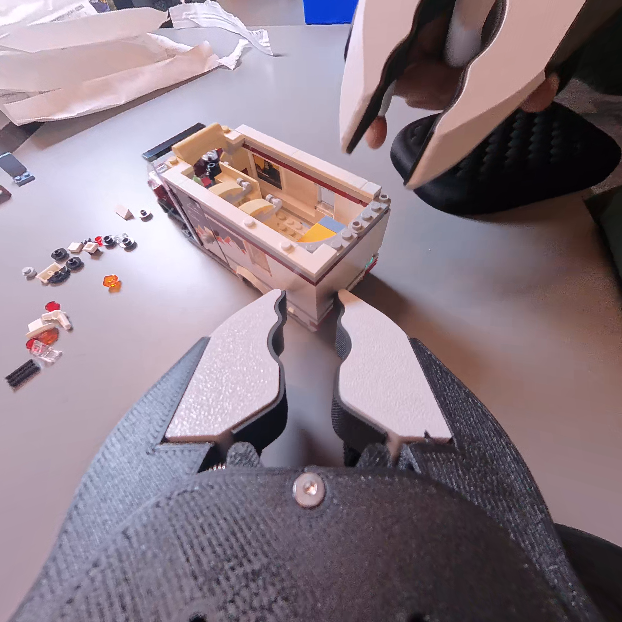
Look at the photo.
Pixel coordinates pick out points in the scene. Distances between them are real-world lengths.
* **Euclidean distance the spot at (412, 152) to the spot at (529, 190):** 10 centimetres.
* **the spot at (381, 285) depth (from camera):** 19 centimetres.
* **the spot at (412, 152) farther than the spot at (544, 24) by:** 14 centimetres.
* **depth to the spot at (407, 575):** 4 centimetres.
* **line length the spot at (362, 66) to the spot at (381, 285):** 12 centimetres.
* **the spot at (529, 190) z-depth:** 21 centimetres.
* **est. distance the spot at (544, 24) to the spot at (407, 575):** 16 centimetres.
